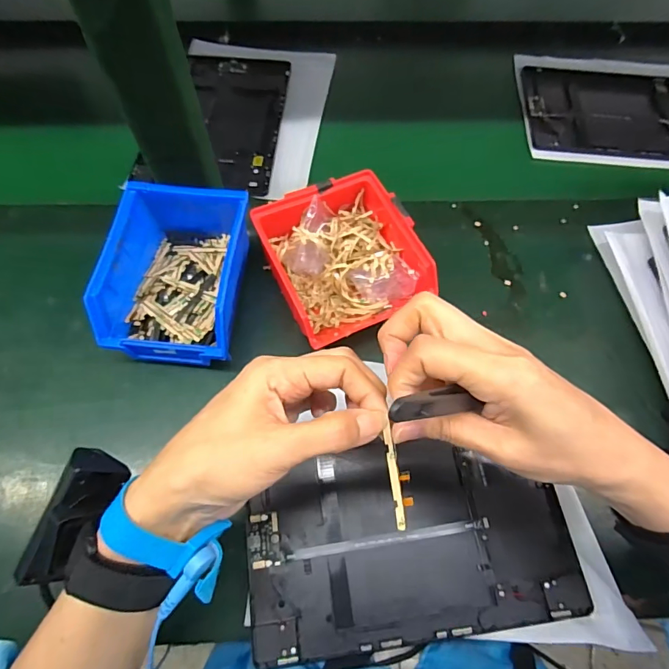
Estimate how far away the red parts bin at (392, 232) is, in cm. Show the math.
Opposite edges: (310, 185), (371, 326)
Real size ≈ 13.8 cm
Apparent size = √((371 − 310)² + (326 − 185)²) = 154 px
Focal length ≈ 420 px
Distance = focal length × real size / apparent size = 420 × 13.8 / 154 = 37.6 cm
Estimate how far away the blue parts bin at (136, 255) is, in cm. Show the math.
Opposite edges: (165, 185), (165, 363)
Real size ≈ 15.7 cm
Apparent size = 363 − 185 = 178 px
Distance = focal length × real size / apparent size = 420 × 15.7 / 178 = 37.0 cm
